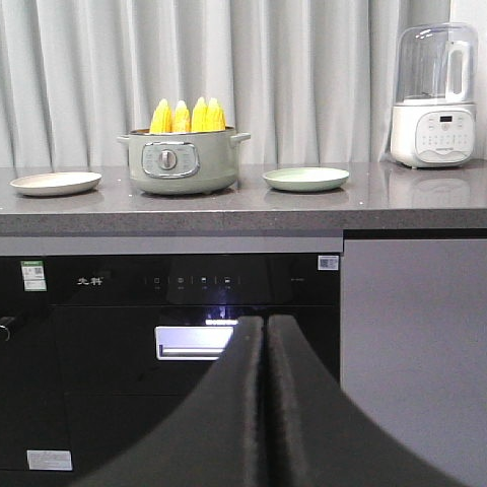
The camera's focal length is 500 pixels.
Does the white blender fit in 0.1 m of space side to side?

nope

How long do you think the white blender is in metres?

about 0.359 m

How far back from the lens is the pale green pot in metres?

about 1.019 m

